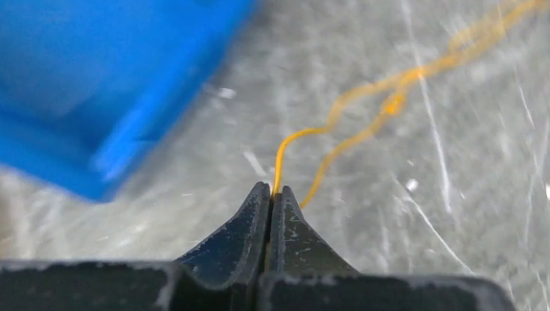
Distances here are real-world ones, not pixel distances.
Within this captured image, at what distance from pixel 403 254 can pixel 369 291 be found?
26.7 cm

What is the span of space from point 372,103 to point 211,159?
4.66 inches

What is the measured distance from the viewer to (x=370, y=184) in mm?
284

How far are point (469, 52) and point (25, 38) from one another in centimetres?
31.0

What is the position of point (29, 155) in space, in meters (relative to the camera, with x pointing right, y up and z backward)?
(-0.105, 0.000, -0.180)

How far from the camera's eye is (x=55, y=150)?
0.674 ft

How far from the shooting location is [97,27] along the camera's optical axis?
10.96 inches

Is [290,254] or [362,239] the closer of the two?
[290,254]

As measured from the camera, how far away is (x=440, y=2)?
30.2 centimetres

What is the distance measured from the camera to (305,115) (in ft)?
0.936

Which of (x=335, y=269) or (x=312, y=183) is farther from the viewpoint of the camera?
(x=312, y=183)

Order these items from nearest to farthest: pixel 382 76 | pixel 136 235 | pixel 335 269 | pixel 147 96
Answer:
pixel 335 269
pixel 147 96
pixel 136 235
pixel 382 76

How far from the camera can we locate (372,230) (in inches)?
11.05

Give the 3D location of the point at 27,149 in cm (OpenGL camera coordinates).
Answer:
(-10.5, 0.2, -18.0)

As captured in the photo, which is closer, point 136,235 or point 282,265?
point 282,265

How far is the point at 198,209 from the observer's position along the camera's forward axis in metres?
0.274

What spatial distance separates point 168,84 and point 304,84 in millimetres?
101

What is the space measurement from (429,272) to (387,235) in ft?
0.126

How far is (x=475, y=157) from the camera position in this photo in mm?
292

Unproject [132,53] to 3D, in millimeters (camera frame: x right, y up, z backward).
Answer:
(-95, 69, -278)

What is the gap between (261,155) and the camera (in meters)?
0.280

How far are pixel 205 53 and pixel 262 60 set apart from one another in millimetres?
63

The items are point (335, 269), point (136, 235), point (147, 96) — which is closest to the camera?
point (335, 269)
